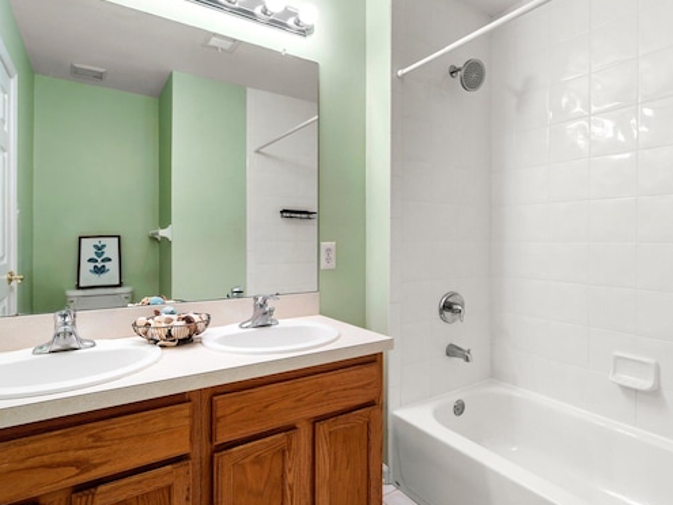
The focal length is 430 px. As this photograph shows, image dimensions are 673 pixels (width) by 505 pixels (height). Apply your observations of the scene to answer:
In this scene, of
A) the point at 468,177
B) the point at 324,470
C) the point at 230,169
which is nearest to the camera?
the point at 324,470

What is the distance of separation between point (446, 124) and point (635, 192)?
35.6 inches

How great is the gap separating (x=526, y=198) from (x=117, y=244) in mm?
1871

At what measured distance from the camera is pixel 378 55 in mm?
2004

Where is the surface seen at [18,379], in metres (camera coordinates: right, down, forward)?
(-0.88, 0.35, 1.25)

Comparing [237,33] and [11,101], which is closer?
[11,101]

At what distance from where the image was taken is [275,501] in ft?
4.26

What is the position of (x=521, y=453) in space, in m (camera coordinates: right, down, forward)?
(0.91, 0.99, 2.04)

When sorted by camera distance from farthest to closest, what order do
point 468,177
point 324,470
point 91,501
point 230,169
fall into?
1. point 468,177
2. point 230,169
3. point 324,470
4. point 91,501

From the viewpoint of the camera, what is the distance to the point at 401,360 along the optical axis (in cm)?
198

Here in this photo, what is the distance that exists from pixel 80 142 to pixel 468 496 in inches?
73.1

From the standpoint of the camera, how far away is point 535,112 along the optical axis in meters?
2.09

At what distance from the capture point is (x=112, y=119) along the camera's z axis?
154 cm

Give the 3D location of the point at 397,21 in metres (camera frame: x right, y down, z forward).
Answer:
(0.29, -1.08, 1.94)

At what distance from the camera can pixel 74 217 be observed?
1502 mm

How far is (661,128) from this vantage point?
1.61 metres

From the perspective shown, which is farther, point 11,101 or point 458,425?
point 458,425

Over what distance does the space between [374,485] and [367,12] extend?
6.82 feet

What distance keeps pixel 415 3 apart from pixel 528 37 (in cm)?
63

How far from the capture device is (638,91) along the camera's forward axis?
168 cm

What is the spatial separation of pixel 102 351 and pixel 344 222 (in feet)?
3.65

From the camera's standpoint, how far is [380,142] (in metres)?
2.00

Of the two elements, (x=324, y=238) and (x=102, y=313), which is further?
(x=324, y=238)
